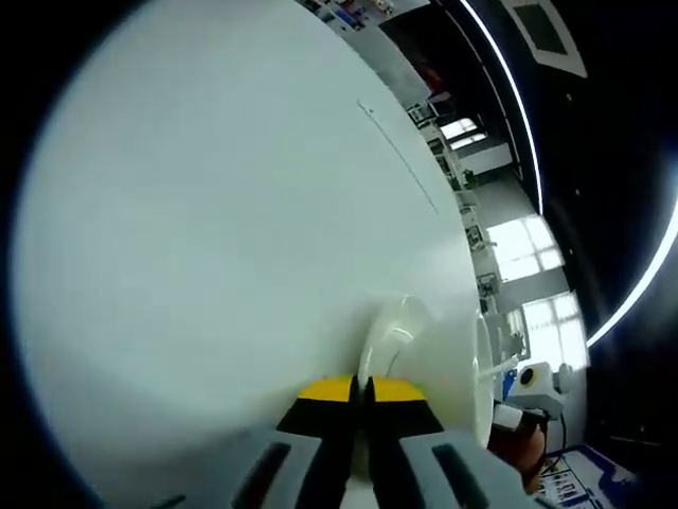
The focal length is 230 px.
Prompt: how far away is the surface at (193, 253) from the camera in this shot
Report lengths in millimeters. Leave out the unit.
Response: 71

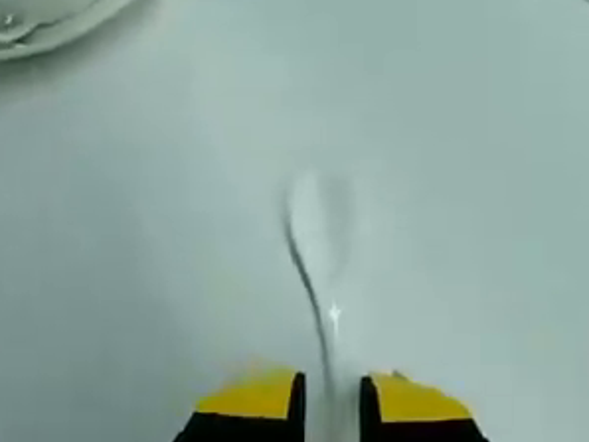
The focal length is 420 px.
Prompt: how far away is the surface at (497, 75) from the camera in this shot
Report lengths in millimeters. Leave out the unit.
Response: 192

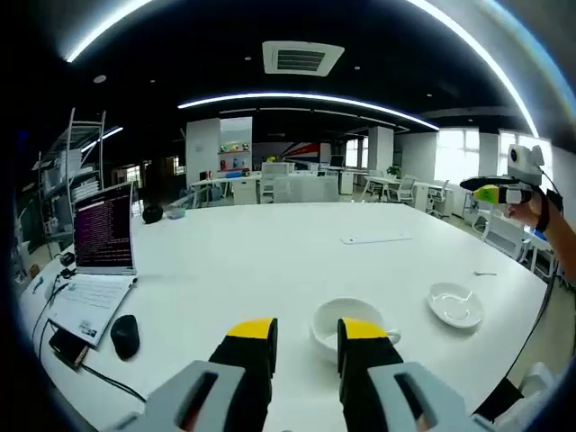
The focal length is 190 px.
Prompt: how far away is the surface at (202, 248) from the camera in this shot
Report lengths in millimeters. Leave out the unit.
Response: 543

